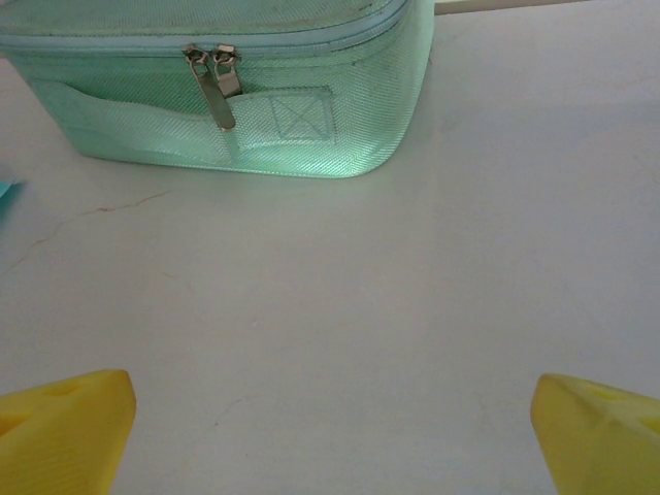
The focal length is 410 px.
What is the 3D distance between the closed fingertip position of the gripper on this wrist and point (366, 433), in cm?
6.8

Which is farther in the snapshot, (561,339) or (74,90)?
(74,90)

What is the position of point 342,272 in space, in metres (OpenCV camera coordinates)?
(0.007, 0.012, 0.198)

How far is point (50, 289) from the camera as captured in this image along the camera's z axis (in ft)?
0.718

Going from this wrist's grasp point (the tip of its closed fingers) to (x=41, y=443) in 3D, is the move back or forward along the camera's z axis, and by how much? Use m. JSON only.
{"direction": "back", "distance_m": 0.027}

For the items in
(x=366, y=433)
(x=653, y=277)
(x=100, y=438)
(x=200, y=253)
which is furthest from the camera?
(x=200, y=253)

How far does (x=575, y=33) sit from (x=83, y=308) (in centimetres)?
38.0

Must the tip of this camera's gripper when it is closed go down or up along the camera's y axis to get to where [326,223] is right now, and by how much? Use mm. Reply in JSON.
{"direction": "up", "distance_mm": 47}

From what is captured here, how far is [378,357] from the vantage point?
0.169 metres

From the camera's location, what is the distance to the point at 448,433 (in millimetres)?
147

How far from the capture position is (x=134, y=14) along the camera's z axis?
209 mm

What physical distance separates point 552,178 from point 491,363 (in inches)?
4.49

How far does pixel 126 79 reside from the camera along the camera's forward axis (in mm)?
210

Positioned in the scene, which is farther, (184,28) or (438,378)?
(184,28)

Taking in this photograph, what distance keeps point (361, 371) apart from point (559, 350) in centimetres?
7.9

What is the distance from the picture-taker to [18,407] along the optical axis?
2.87 inches

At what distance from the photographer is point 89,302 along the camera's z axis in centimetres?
20.9

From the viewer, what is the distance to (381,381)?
16.2 centimetres

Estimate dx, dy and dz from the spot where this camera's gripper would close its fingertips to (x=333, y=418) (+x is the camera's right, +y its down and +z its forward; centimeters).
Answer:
(0.1, 3.2, 6.2)

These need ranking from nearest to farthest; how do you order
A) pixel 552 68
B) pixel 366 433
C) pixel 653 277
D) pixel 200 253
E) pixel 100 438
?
pixel 100 438 < pixel 366 433 < pixel 653 277 < pixel 200 253 < pixel 552 68

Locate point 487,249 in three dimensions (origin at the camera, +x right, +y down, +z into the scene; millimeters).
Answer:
(76, 1, 194)

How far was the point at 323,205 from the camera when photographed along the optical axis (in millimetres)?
228

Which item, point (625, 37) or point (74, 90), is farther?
point (625, 37)

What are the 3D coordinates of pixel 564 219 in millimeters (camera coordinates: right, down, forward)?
(117, -14, 198)

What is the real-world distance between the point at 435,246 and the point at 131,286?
0.519ft

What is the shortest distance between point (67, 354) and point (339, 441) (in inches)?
5.38

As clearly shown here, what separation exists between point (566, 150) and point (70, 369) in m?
0.281
